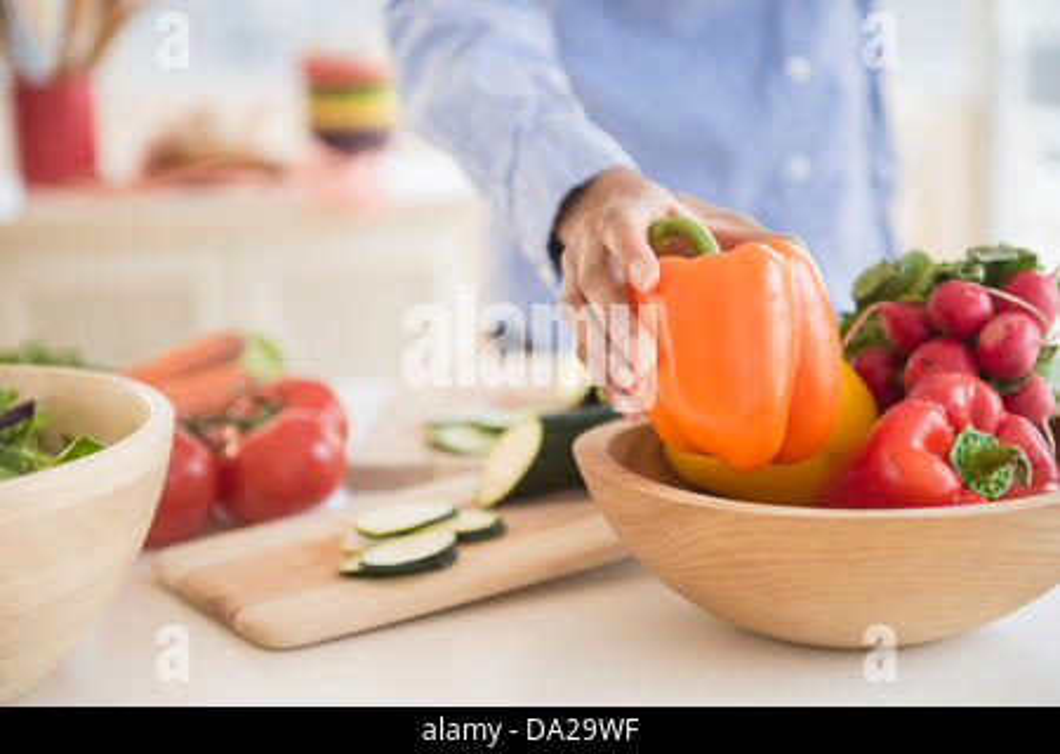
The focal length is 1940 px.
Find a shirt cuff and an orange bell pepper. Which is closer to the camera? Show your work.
Shirt cuff: at (554, 184), depth: about 99.8 cm
Orange bell pepper: at (740, 349), depth: about 86.2 cm
Comparison: 86.2 < 99.8
Answer: orange bell pepper
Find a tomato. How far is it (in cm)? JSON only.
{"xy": [281, 467], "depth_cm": 104.8}
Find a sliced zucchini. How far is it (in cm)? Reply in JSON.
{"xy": [538, 455], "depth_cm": 101.1}
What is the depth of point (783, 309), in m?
0.86
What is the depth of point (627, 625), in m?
0.89
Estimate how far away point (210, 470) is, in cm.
103.1
